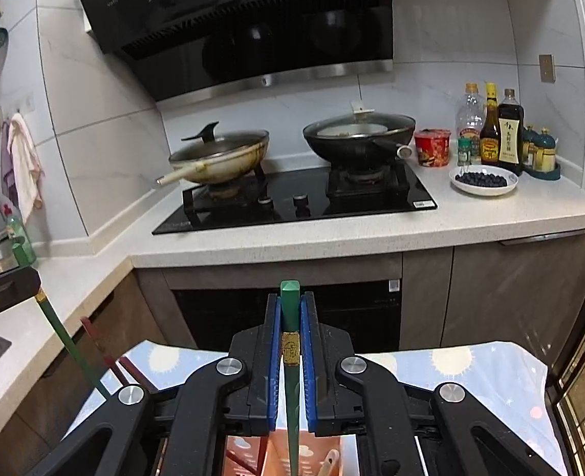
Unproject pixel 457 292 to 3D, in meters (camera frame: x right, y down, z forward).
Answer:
(0.396, 0.134, 0.684)

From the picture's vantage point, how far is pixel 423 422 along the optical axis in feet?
0.204

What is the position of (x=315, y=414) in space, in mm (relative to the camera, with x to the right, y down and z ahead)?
(5, 41, 65)

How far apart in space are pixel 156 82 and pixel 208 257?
731 millimetres

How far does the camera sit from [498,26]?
31.61 inches

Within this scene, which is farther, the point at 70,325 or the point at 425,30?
the point at 425,30

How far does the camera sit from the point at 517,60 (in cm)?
84.5

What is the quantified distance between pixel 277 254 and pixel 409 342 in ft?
1.431

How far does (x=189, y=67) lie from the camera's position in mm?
940

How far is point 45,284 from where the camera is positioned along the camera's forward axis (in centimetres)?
67.0

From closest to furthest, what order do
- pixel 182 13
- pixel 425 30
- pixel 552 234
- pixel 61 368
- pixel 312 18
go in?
pixel 61 368, pixel 552 234, pixel 182 13, pixel 312 18, pixel 425 30

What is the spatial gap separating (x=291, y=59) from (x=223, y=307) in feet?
2.615

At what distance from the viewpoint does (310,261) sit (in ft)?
2.269

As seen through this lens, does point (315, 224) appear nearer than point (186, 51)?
Yes

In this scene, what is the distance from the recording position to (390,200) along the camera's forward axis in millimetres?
760

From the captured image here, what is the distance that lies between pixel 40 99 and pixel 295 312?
91.3 centimetres

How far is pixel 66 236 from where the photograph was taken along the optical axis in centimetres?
78.2

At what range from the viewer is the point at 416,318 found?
0.741 meters

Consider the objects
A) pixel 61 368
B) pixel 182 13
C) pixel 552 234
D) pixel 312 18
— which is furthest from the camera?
pixel 312 18

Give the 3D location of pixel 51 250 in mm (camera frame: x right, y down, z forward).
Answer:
(-777, 48, 808)

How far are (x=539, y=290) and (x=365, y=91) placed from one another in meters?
0.861

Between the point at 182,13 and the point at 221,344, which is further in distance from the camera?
the point at 221,344

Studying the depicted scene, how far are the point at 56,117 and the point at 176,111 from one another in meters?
0.572
